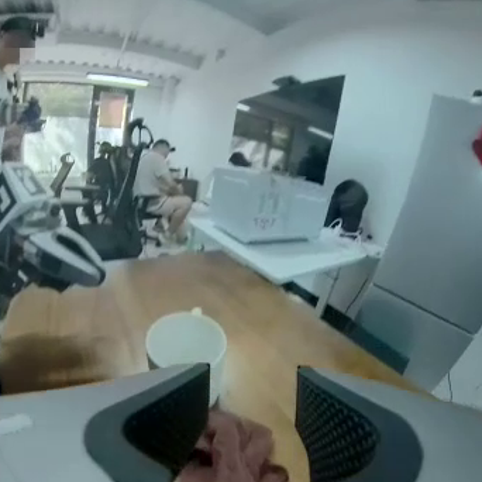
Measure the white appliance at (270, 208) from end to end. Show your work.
Actual span ≈ 48.5 cm
Opposite edges: (212, 201), (324, 215)
Span in pixels = √((324 − 212)² + (215 − 201)²) = 113 px
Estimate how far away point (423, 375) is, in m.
0.75
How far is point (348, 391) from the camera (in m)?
0.07
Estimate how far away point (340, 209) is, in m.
1.23
